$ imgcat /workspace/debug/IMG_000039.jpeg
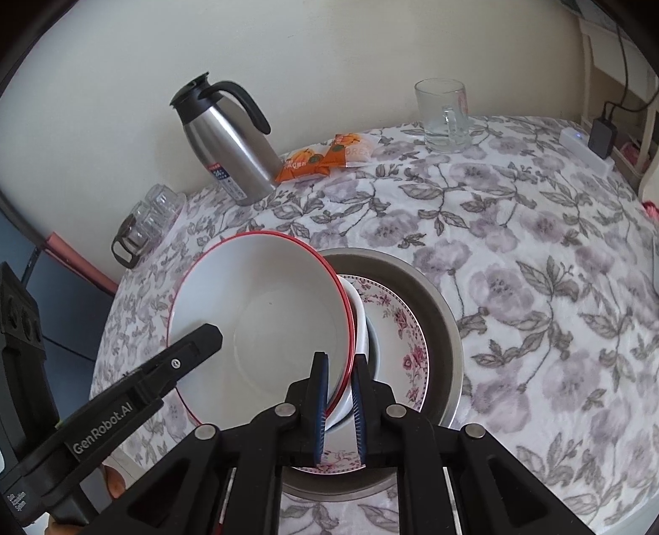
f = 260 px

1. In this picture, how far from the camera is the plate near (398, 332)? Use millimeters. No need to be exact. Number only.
213
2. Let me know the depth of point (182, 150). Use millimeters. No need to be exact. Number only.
569
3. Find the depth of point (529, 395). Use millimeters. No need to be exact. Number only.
164
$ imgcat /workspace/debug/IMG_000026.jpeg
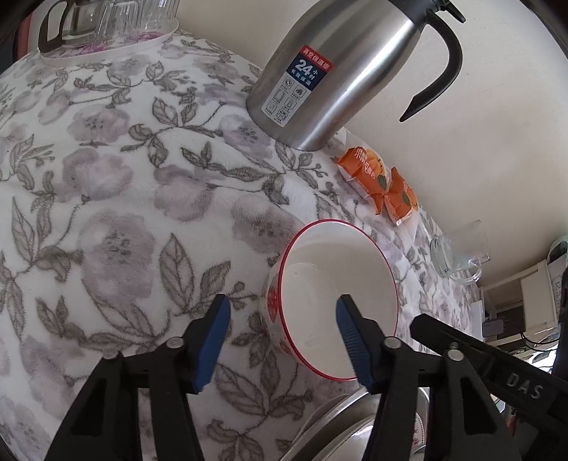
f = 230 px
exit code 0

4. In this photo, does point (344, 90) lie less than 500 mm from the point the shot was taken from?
yes
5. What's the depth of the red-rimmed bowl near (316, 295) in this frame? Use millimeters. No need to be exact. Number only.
198
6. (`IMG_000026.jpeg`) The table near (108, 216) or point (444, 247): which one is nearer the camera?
table near (108, 216)
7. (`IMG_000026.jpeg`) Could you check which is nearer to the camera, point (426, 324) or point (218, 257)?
point (426, 324)
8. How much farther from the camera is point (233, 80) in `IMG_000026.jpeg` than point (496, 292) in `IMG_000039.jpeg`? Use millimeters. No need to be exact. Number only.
40
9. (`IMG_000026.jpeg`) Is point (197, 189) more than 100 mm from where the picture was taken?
yes
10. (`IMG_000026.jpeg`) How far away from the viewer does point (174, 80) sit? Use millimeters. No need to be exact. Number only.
217
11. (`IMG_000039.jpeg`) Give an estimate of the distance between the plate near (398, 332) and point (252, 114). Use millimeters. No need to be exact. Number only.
379
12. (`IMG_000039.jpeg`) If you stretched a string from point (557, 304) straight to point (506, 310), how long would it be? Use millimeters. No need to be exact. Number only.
66
